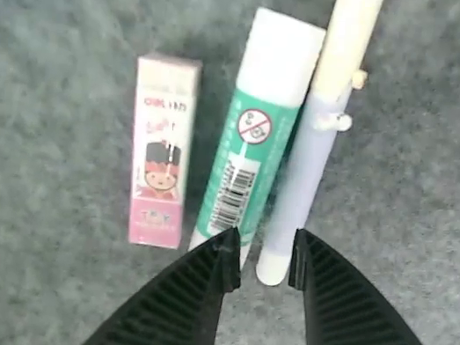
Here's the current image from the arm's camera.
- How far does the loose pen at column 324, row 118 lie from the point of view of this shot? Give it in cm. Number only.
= 12
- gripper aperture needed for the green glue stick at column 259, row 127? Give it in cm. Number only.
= 2
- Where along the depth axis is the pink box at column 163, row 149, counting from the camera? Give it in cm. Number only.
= 12
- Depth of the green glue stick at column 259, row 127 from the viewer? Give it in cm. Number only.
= 12
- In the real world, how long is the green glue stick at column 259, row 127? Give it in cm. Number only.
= 7
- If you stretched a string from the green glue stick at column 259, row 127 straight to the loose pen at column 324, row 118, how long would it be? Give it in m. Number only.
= 0.02
